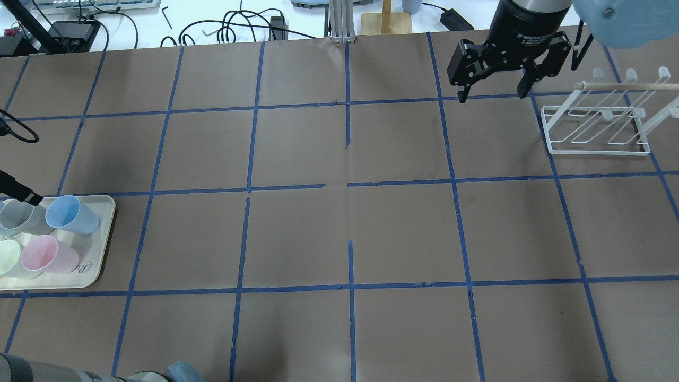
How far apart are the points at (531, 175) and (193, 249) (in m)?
0.795
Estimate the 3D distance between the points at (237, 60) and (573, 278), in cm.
100.3
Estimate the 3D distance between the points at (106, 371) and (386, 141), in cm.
78.4
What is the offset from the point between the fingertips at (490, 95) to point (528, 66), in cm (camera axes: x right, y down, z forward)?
1.9, -1.9, -7.6
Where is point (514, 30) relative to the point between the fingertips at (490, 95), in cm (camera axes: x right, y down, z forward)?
-3.1, -3.8, -14.3
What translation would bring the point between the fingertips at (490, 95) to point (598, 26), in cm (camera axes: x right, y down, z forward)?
-3.8, 2.4, -29.3
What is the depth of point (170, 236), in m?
0.859
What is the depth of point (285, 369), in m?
0.725
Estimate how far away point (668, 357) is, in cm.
70.1
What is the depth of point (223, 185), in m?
0.903
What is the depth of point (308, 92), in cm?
100.0
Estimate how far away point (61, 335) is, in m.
0.779
